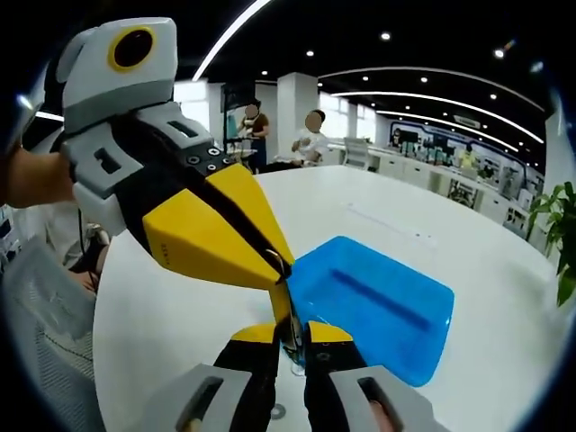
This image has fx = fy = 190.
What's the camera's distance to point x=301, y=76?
~291.5 centimeters.
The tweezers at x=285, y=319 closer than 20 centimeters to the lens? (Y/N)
Y.
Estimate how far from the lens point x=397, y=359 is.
~13.3 centimeters.
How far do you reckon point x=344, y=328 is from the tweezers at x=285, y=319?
~12.4 centimeters.
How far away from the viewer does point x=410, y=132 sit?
~362.2 centimeters.
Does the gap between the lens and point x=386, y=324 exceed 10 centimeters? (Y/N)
Y.
